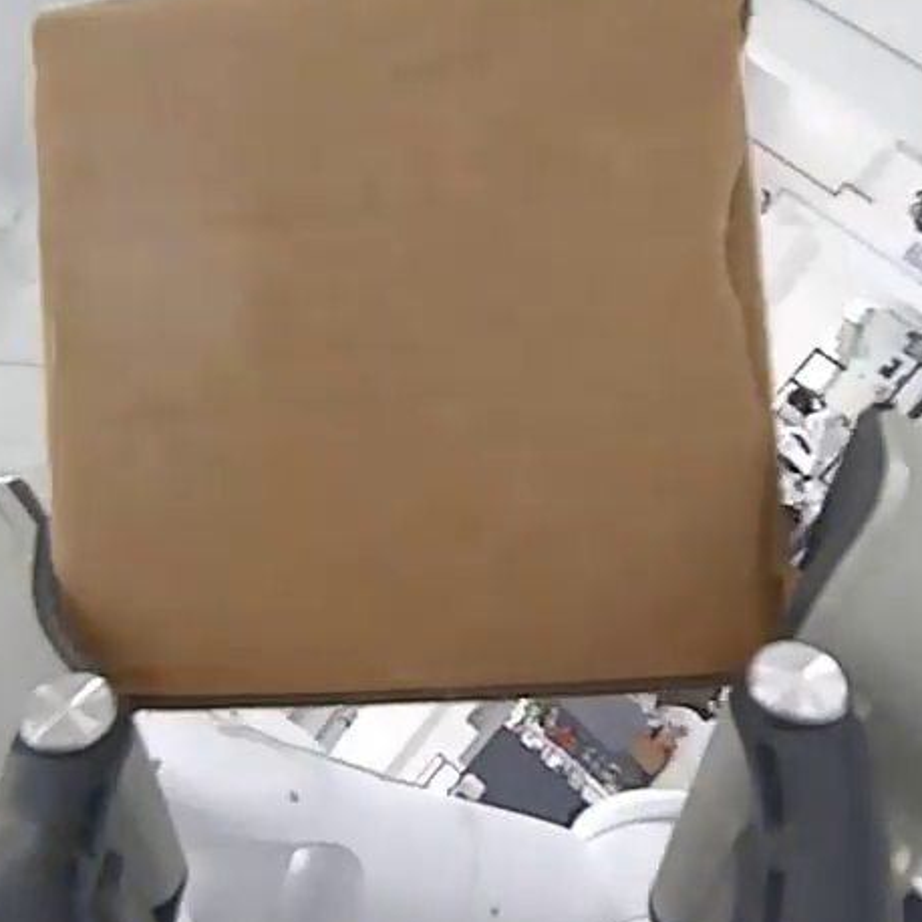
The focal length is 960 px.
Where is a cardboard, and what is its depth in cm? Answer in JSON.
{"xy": [411, 391], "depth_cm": 10.3}
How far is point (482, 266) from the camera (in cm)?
10.3
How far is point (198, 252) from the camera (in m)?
0.105
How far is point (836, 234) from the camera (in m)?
6.452
